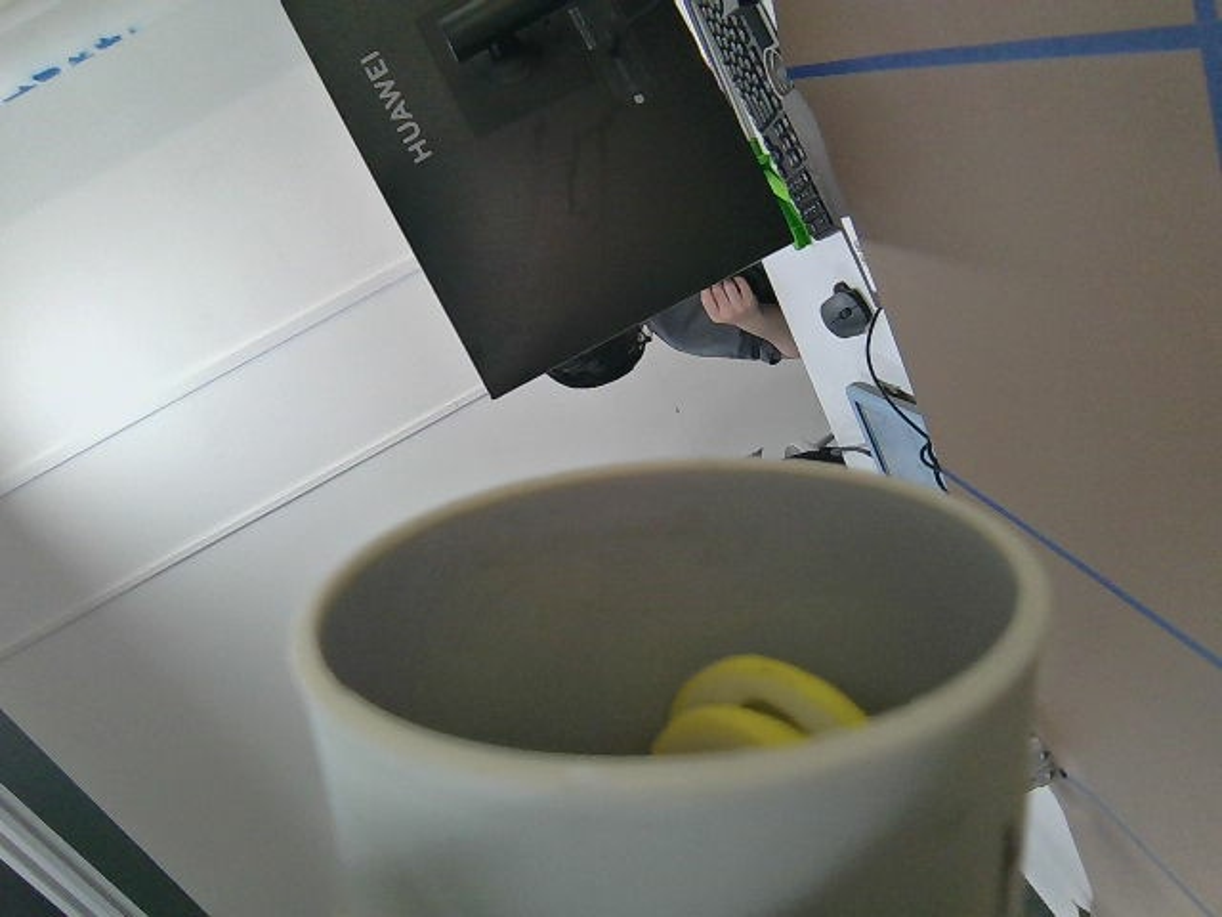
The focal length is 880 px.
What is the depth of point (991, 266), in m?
0.575
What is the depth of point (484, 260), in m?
0.783
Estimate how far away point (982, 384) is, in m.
0.678
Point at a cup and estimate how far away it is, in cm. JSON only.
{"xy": [493, 660], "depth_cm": 13.5}
